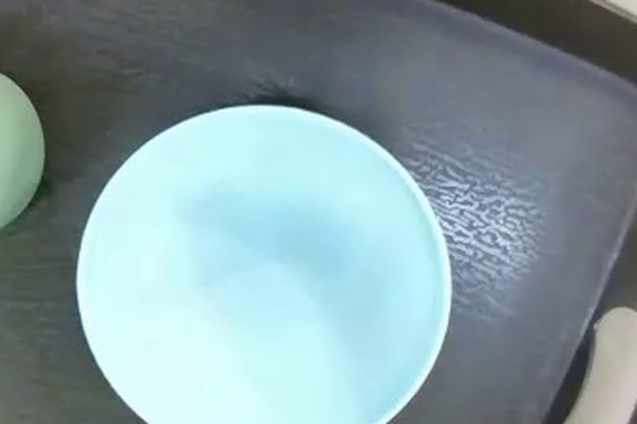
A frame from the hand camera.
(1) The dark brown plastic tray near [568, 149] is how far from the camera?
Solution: Around 24.2 centimeters.
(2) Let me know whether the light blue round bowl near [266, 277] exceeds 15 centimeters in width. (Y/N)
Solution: N
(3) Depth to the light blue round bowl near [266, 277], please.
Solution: 21.3 centimeters from the camera.
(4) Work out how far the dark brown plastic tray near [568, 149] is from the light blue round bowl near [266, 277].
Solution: Looks like 12.6 centimeters.
